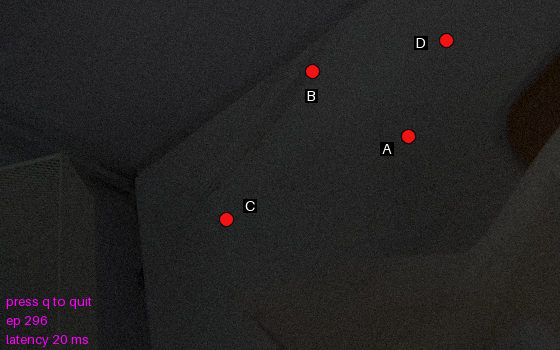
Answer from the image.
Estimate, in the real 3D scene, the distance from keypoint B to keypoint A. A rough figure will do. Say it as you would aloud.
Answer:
One hundred forty-nine millimetres
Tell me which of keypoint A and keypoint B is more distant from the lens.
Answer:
Keypoint B
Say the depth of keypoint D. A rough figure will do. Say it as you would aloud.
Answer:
Four hundred forty-seven millimetres
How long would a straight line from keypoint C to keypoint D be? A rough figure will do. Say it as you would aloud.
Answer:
Two hundred eighty-three millimetres
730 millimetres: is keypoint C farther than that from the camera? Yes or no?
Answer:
No
